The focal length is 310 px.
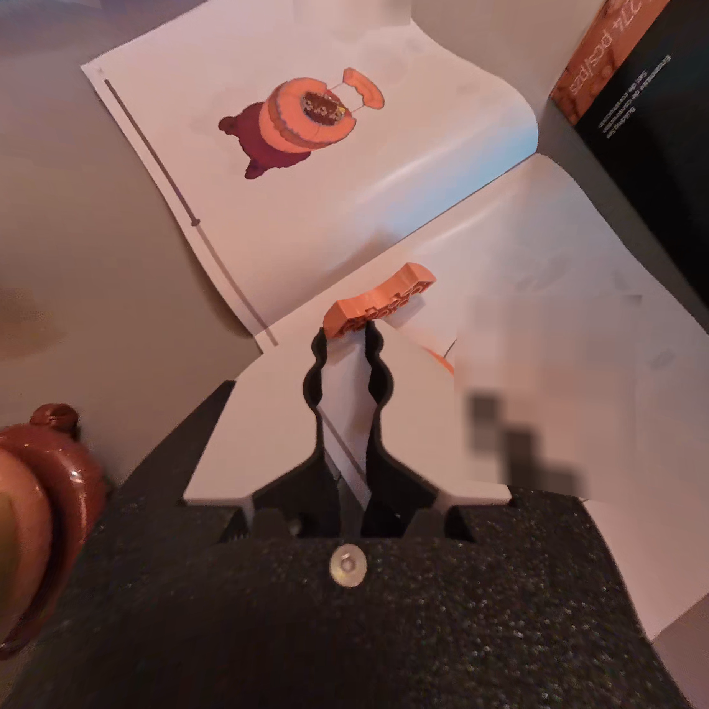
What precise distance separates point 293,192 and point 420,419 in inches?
5.20

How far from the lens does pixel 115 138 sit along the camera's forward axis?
0.171 m

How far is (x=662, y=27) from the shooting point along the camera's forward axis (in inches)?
4.69

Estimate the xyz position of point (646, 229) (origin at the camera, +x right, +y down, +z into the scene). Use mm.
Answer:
(146, -63, 156)

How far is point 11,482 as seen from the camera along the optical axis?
0.304ft

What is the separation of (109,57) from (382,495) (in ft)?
0.907

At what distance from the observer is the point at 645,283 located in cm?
15.1

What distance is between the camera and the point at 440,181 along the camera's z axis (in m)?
0.156

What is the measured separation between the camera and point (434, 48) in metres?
0.177

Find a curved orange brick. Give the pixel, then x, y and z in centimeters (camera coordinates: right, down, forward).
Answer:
[375,300], at (0.9, -2.3, 13.3)

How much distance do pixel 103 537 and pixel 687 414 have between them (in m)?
0.213

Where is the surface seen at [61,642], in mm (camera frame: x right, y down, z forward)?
(-42, 42, 44)

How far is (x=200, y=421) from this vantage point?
80 millimetres

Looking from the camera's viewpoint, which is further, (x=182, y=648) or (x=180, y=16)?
(x=180, y=16)

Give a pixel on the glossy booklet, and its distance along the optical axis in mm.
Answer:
(301, 222), 150 mm

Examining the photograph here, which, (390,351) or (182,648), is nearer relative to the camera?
(182,648)

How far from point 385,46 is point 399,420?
21.8 cm

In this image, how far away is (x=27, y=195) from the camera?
16.5cm

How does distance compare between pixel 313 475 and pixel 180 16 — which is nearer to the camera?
pixel 313 475
